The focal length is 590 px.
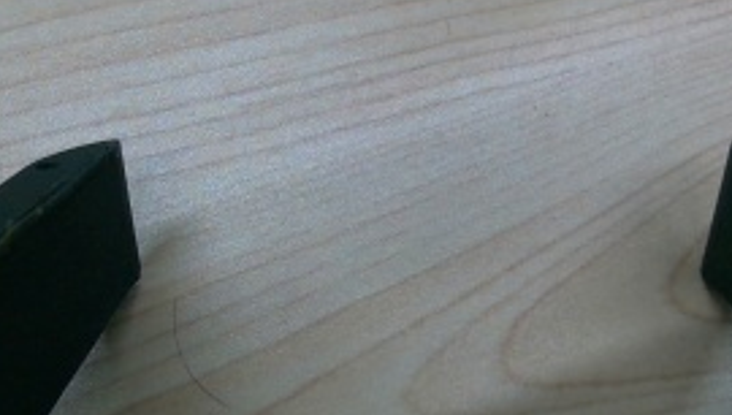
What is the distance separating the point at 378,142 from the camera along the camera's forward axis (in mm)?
103

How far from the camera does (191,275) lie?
3.74 inches

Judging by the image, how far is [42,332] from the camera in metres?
0.065

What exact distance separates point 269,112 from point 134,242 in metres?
0.033

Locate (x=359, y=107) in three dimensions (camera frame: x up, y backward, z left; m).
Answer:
(0.018, -0.106, 0.001)

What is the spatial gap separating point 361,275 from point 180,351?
3.0 centimetres

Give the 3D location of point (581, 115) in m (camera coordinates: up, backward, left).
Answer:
(0.017, -0.106, -0.039)

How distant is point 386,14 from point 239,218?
0.161 feet

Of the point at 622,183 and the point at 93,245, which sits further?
the point at 622,183

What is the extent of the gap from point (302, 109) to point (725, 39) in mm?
84

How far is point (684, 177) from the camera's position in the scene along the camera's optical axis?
0.102 metres

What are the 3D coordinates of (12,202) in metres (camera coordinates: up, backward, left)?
(0.001, -0.066, 0.039)

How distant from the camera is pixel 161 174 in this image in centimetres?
10.1

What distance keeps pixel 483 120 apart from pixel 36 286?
7.4cm

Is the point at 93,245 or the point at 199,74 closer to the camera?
the point at 93,245

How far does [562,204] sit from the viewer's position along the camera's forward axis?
100 mm

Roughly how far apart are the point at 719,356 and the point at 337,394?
59 mm

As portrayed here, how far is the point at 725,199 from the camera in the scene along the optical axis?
8.1 centimetres

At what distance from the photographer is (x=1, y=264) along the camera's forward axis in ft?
0.193

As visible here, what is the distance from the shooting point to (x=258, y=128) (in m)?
0.104
